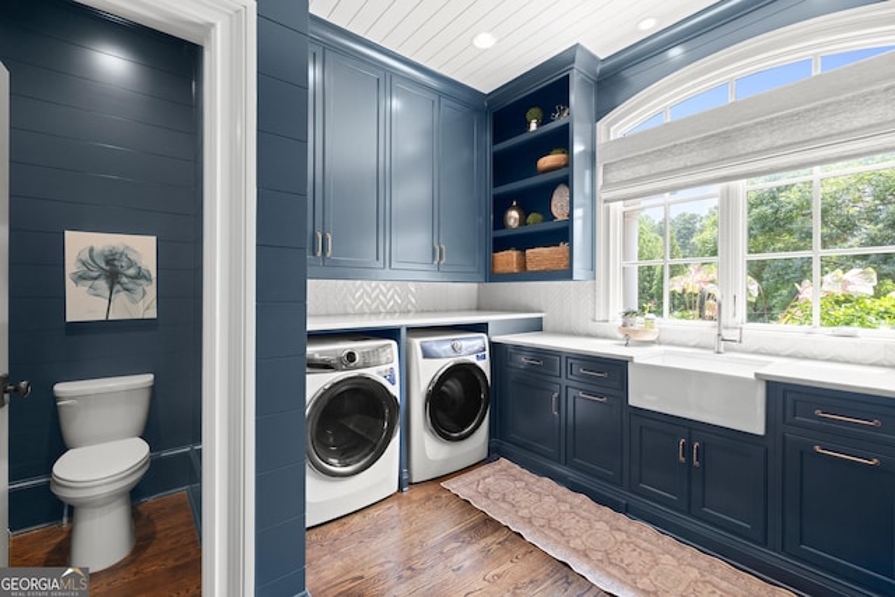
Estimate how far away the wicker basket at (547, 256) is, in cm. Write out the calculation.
Endpoints: (524, 259), (569, 256)
True span ~ 33.9 cm
Apparent span = sqrt((569 - 524)**2 + (259 - 256)**2) = 45 px
Focal length ~ 400 px
Distance = focal length * true span / apparent span = 400 * 33.9 / 45 = 301.3 cm
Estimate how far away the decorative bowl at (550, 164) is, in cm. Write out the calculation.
Endpoints: (536, 166), (568, 158)
True span ~ 24.7 cm
Apparent span = sqrt((568 - 536)**2 + (166 - 158)**2) = 33 px
Distance = focal length * true span / apparent span = 400 * 24.7 / 33 = 299.4 cm
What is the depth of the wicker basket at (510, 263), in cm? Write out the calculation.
Endpoints: (491, 261), (525, 261)
True span ~ 27.6 cm
Apparent span = 525 - 491 = 34 px
Distance = focal length * true span / apparent span = 400 * 27.6 / 34 = 324.7 cm
